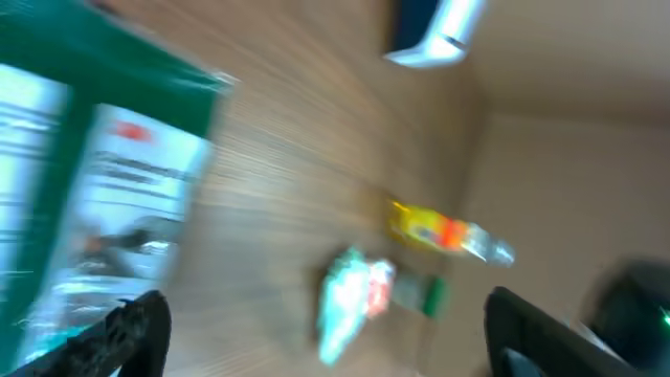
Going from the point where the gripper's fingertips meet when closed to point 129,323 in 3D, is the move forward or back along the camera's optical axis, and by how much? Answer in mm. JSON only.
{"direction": "back", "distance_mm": 17}

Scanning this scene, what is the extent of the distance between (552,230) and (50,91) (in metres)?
0.991

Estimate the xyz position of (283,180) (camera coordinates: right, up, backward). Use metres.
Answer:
(-0.046, 0.008, -0.293)

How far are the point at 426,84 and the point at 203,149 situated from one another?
0.410 meters

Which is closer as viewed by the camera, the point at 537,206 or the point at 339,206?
the point at 339,206

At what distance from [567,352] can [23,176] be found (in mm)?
192

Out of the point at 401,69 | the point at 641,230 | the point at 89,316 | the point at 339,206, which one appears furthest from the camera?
the point at 641,230

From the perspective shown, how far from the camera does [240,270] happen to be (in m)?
0.272

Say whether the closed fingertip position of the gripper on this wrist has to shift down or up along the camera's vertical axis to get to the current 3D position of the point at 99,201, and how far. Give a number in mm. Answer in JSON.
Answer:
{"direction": "up", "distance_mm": 28}

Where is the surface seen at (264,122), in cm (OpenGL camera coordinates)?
(-5.5, 5.2, -26.1)

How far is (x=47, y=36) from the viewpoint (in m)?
0.137

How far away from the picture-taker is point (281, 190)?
0.963 ft

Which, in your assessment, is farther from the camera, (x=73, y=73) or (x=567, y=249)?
(x=567, y=249)

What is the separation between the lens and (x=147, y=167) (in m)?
0.179

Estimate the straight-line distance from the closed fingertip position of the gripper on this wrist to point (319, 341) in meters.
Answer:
0.350

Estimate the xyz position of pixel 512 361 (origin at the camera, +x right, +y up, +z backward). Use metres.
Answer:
(0.046, -0.045, -0.088)

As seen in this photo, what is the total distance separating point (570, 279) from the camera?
0.821 m

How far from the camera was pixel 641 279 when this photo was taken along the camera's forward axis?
21.5 cm

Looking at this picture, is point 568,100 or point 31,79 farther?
point 568,100

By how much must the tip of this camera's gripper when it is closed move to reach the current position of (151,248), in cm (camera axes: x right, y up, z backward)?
(-10.2, 0.1, -9.4)

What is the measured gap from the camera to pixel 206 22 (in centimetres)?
20.5

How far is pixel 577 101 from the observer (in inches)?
30.79

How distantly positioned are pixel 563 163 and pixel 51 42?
3.364 ft

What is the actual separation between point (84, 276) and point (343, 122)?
0.842 feet

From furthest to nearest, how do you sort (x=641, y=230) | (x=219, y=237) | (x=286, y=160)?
(x=641, y=230), (x=286, y=160), (x=219, y=237)

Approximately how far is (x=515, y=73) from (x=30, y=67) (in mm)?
821

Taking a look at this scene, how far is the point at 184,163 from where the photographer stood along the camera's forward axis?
19.8 cm
